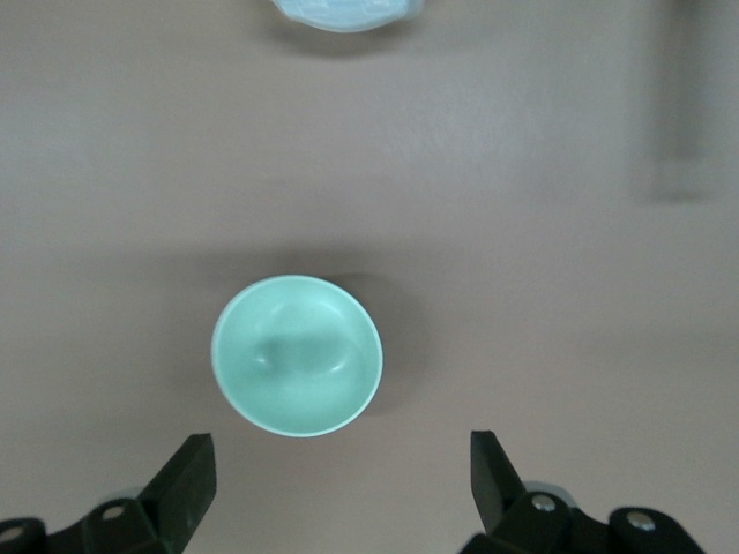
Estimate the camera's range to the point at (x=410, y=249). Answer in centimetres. 38.2 centimetres
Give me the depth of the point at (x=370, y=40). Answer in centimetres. 35.0 centimetres
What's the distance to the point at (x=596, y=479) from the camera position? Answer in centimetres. 41.8 centimetres
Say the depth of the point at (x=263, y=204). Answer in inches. 14.9 inches
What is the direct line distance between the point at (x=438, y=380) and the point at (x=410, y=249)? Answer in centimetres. 12.2 centimetres
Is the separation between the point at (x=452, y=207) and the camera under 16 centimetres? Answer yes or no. no
